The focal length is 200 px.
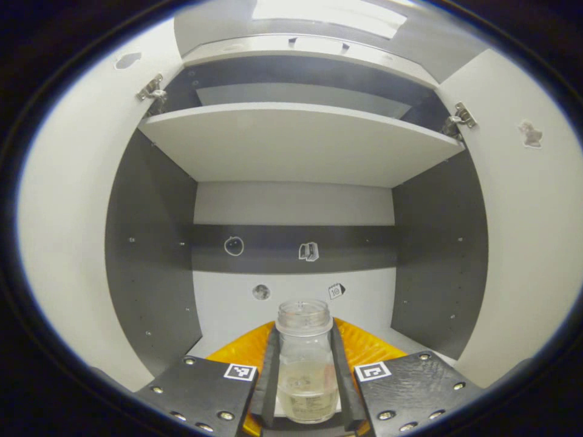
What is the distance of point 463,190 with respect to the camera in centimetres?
23.4

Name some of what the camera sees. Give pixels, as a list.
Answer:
- clear bottle [305,364]

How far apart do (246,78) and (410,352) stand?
74.6 centimetres

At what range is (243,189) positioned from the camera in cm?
44.7

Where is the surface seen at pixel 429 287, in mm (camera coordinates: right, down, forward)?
(289, 168, 311)

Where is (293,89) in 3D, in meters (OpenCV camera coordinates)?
(-0.002, -0.303, 0.318)

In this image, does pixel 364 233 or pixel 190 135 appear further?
pixel 364 233

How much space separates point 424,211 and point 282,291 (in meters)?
0.380

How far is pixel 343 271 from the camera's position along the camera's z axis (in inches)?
17.11

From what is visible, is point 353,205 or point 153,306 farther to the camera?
point 353,205

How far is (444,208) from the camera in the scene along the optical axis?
0.288 metres

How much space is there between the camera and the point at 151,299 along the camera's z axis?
0.220m

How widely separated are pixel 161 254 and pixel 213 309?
21.2 cm

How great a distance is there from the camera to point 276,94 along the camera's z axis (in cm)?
33.4

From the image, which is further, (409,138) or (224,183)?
(224,183)

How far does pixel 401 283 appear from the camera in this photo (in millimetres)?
417

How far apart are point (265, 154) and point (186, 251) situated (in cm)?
28.8

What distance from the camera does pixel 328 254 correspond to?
1.437ft
